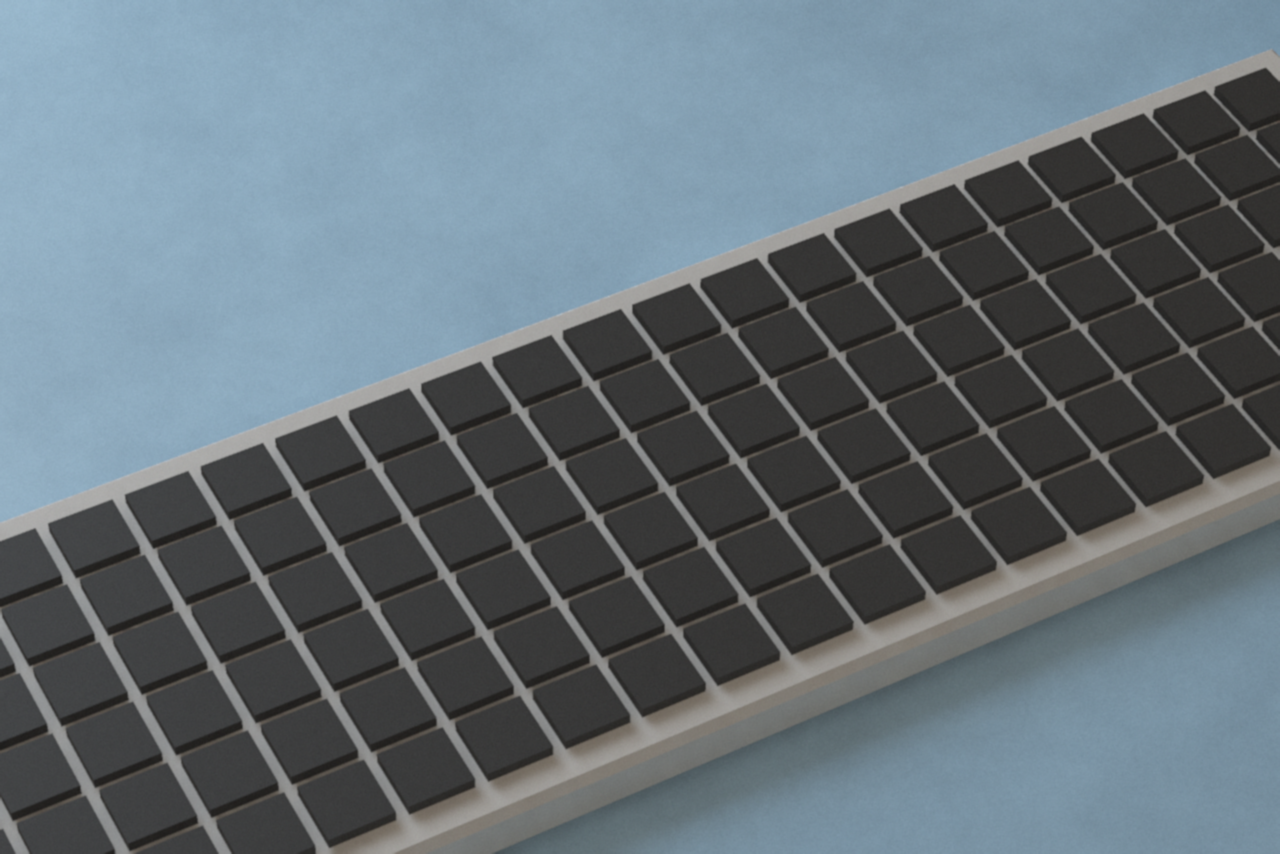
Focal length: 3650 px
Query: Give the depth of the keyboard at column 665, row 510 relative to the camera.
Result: It's about 842 mm away.
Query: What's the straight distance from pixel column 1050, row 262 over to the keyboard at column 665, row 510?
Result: The distance is about 126 mm.
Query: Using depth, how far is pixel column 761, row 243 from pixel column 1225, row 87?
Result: 133 mm
